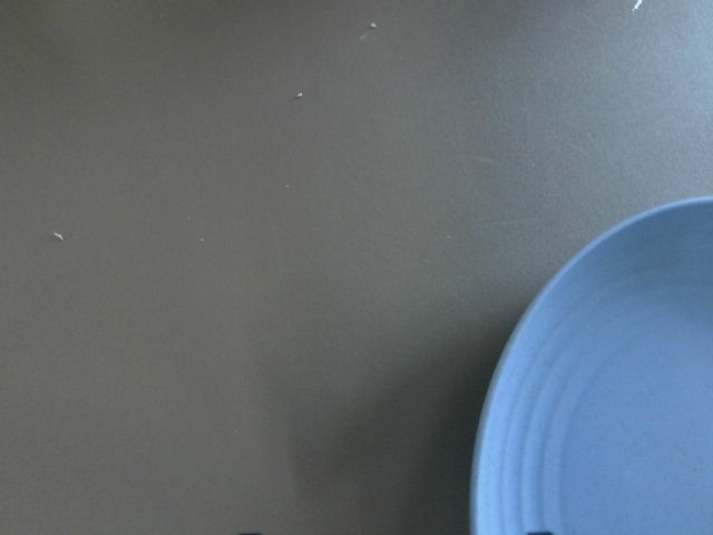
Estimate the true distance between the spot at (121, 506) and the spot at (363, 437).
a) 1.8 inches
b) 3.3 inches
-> b) 3.3 inches
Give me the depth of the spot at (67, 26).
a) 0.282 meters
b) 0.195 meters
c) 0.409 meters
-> b) 0.195 meters
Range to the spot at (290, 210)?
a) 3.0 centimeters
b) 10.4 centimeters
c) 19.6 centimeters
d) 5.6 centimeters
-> c) 19.6 centimeters
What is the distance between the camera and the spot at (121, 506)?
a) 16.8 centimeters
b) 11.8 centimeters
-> a) 16.8 centimeters
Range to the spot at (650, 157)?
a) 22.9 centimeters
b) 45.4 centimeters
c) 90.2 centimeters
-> a) 22.9 centimeters
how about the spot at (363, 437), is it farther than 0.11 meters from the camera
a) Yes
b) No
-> a) Yes
